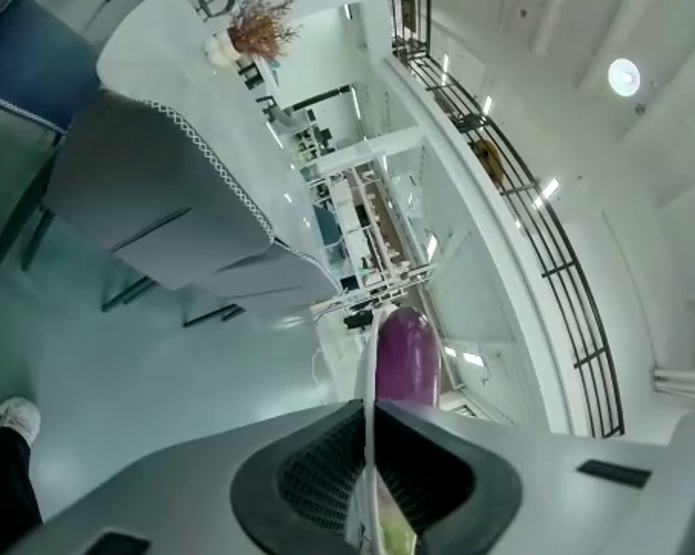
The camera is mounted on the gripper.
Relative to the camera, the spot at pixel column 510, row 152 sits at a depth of 3.285m.
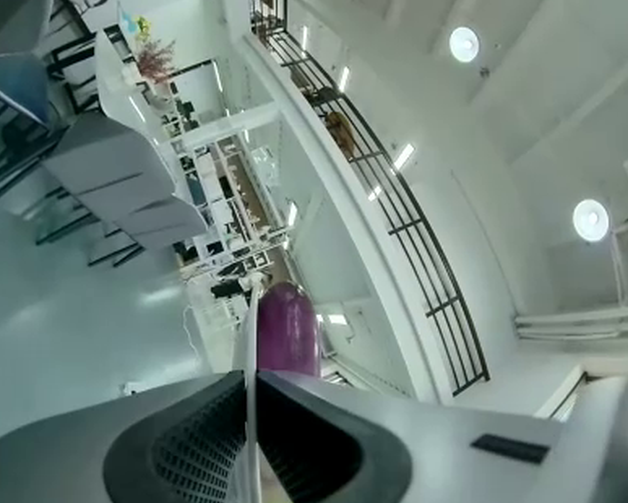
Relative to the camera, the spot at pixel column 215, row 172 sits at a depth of 3.767m.
